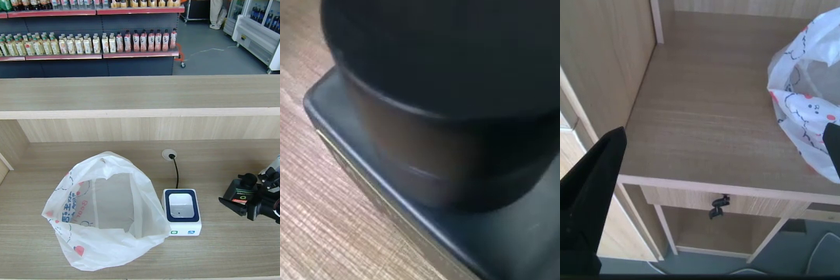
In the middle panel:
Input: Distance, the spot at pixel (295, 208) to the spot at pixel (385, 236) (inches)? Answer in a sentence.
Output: The estimated distance from the spot at pixel (385, 236) to the spot at pixel (295, 208) is 1.8 inches.
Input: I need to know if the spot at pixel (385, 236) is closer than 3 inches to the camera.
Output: No
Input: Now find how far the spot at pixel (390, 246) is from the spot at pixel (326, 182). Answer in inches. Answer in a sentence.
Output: The 3D distance between the spot at pixel (326, 182) and the spot at pixel (390, 246) comes to 1.7 inches.
